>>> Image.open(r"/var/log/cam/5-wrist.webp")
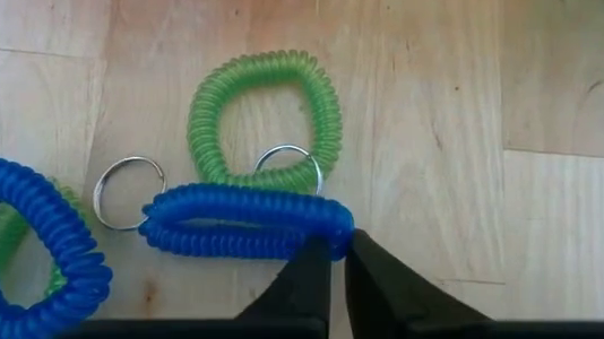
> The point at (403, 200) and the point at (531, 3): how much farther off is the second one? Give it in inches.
0.8 inches.
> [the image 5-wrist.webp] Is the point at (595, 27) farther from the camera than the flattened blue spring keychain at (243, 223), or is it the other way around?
The point at (595, 27).
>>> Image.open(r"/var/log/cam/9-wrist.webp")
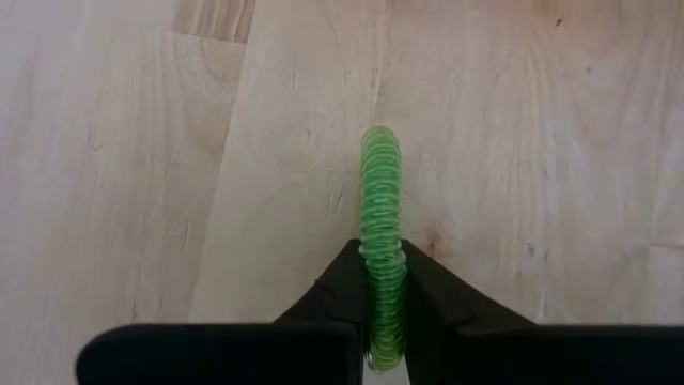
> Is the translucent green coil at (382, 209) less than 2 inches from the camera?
No.
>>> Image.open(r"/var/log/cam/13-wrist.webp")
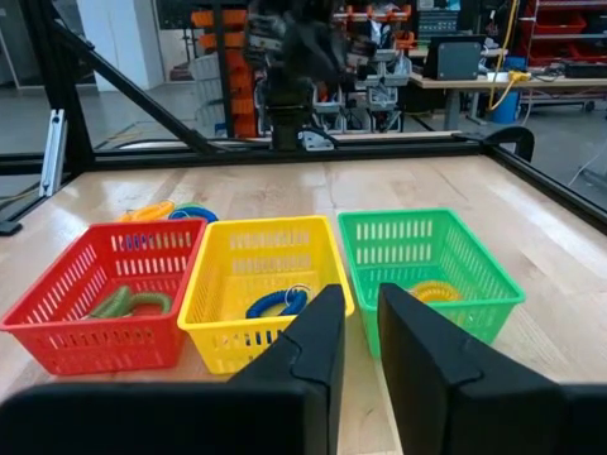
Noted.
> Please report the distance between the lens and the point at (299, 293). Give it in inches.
13.7 inches.
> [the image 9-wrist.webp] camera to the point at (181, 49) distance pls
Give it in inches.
3.8 inches.
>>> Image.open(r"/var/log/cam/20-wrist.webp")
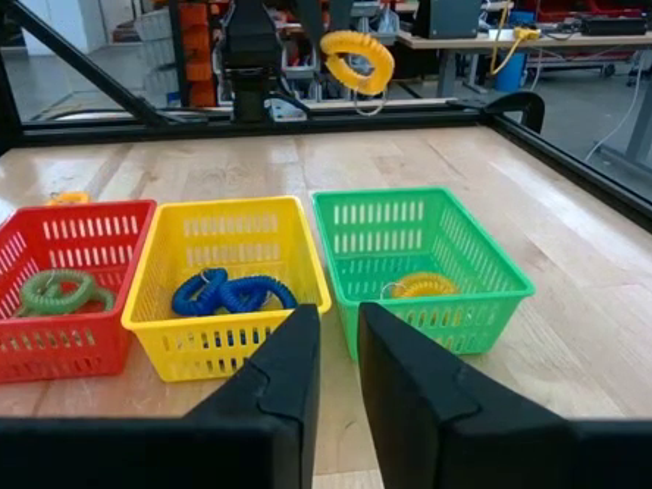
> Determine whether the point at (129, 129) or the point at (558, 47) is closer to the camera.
The point at (129, 129).
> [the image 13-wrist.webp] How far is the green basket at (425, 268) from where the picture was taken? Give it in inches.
15.4 inches.
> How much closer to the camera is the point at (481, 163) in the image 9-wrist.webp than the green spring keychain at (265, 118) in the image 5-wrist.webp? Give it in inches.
1.1 inches.
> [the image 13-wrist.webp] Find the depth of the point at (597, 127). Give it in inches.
154.5 inches.
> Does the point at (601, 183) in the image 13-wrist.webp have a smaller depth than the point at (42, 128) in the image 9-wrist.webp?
No.
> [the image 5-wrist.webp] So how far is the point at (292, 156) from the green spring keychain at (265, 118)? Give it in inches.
0.6 inches.
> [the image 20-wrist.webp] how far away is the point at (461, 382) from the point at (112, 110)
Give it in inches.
32.0 inches.
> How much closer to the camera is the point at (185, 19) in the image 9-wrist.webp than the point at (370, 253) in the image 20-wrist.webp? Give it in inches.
11.8 inches.
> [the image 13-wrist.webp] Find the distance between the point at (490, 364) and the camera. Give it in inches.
2.4 inches.
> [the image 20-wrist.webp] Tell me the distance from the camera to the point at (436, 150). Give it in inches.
25.3 inches.
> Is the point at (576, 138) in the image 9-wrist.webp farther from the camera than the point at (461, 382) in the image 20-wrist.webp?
Yes.
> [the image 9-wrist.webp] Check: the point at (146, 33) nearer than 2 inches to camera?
No.
